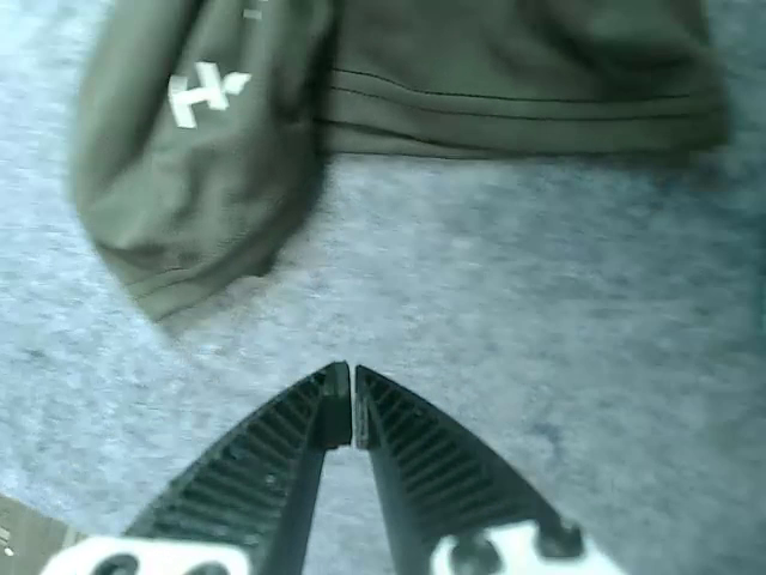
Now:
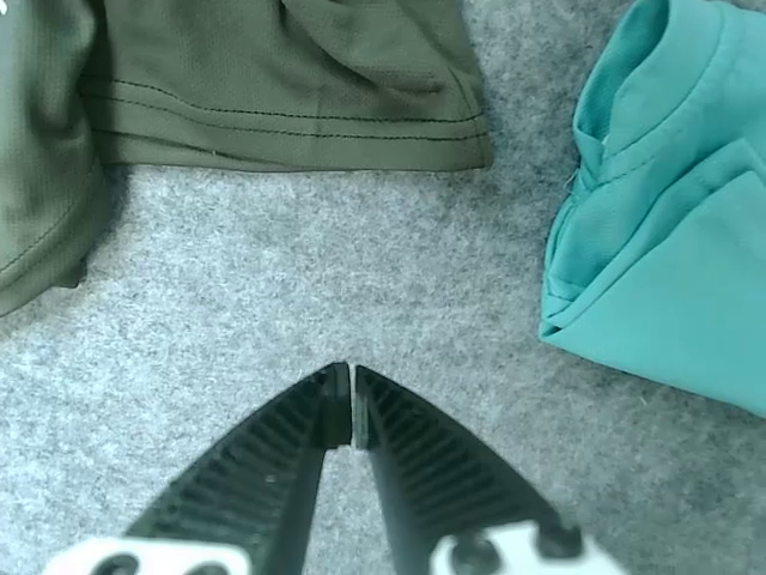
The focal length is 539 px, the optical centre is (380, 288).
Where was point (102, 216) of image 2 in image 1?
[302, 204]
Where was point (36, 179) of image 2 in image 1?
[260, 162]
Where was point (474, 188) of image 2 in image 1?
[695, 172]
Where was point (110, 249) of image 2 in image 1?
[301, 239]
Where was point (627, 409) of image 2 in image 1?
out of view
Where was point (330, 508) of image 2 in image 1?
hidden
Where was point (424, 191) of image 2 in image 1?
[637, 176]
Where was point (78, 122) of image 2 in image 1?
[302, 110]
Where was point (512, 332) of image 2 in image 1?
[725, 328]
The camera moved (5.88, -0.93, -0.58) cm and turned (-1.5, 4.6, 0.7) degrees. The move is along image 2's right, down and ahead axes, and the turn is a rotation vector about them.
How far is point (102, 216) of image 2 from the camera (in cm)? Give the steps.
Same point in image 1: (302, 204)
Lens distortion: small
Without the rotation = (302, 204) rotated by (1.5, -4.6, -0.7) degrees = (256, 189)
Disparity in x = 256 − 102 = 154 px
Pixels from centre = 256 − 380 = -124 px
Depth = (focal length × move right − pixels from centre × move ahead) / disparity = (539 × 5.88 − (-124) × (-0.58)) / 154 = (3169.32 − 71.92) / 154 = 3097.4 / 154 = 20.1 cm
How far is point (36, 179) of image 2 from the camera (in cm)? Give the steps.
Same point in image 1: (260, 162)
Lens distortion: small
Without the rotation = (260, 162) rotated by (1.5, -4.6, -0.7) degrees = (211, 146)
Disparity in x = 211 − 36 = 175 px
Pixels from centre = 211 − 380 = -169 px
Depth = (focal length × move right − pixels from centre × move ahead) / disparity = (539 × 5.88 − (-169) × (-0.58)) / 175 = (3169.32 − 98.02) / 175 = 3071.3 / 175 = 17.6 cm
